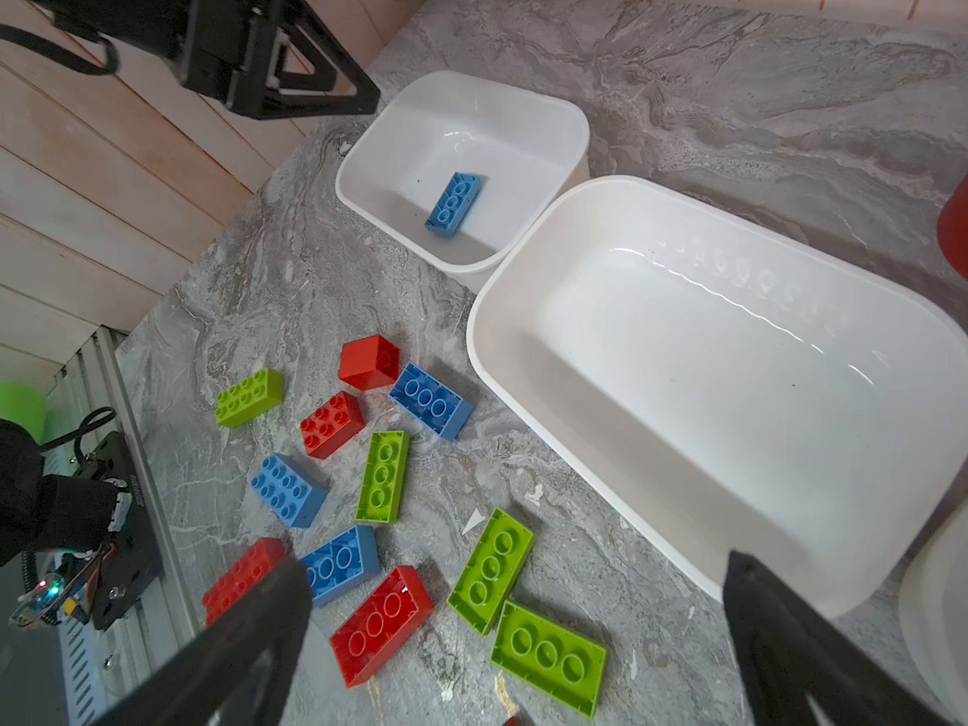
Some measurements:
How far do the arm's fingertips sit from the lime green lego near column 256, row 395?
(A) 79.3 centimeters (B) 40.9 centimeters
(B) 40.9 centimeters
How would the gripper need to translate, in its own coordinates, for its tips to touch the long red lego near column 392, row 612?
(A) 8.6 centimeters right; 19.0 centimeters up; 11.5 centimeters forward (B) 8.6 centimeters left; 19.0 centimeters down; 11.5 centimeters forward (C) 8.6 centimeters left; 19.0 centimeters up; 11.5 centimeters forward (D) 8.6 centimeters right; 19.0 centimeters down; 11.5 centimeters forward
(B) 8.6 centimeters left; 19.0 centimeters down; 11.5 centimeters forward
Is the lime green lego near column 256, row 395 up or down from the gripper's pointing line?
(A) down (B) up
(A) down
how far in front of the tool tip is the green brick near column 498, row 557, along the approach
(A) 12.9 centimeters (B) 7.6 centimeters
(A) 12.9 centimeters
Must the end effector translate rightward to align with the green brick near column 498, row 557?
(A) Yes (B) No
(B) No
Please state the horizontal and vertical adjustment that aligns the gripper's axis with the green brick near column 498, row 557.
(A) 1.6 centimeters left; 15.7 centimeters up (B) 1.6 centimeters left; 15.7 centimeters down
(B) 1.6 centimeters left; 15.7 centimeters down
